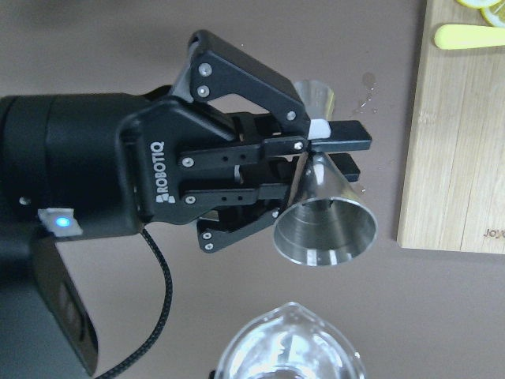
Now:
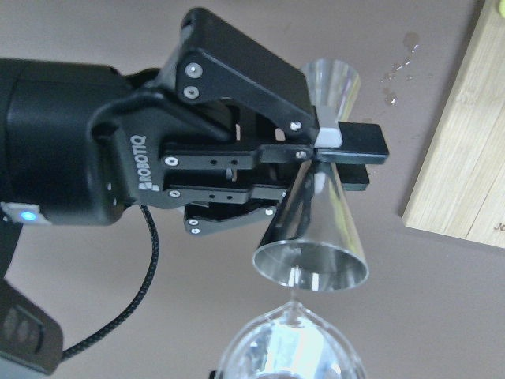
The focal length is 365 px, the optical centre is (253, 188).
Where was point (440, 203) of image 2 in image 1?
[428, 219]
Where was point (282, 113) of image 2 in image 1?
[279, 103]
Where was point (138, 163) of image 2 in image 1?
[156, 172]
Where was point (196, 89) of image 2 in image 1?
[207, 88]
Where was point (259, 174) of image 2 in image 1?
[264, 175]
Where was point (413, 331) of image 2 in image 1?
[434, 362]
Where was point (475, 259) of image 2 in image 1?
[475, 271]
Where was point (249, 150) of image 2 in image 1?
[255, 144]
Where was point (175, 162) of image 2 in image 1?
[191, 162]
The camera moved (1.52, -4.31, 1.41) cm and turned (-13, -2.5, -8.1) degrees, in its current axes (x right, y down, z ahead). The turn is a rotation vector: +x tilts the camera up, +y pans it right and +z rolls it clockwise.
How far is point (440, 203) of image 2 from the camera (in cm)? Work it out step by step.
Same point in image 1: (428, 219)
Lens distortion: small
With the camera's turn undone = (428, 219) rotated by (13, 2.5, 8.1) degrees = (447, 162)
Shift in y = 162 − 203 = -41 px
Pixels from centre = 162 − 188 = -26 px
Depth = (focal length × move down − pixels from centre × move ahead) / shift = (365 × (-4.31) − (-26) × 1.41) / (-41) = (-1573.15 − (-36.66)) / (-41) = -1536.49 / (-41) = 37.5 cm
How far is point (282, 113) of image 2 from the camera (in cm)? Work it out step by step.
Same point in image 1: (279, 103)
Lens distortion: small
With the camera's turn undone = (279, 103) rotated by (13, 2.5, 8.1) degrees = (317, 15)
Shift in y = 15 − 113 = -98 px
Pixels from centre = 15 − 188 = -173 px
Depth = (focal length × move down − pixels from centre × move ahead) / shift = (365 × (-4.31) − (-173) × 1.41) / (-98) = (-1573.15 − (-243.93)) / (-98) = -1329.22 / (-98) = 13.6 cm
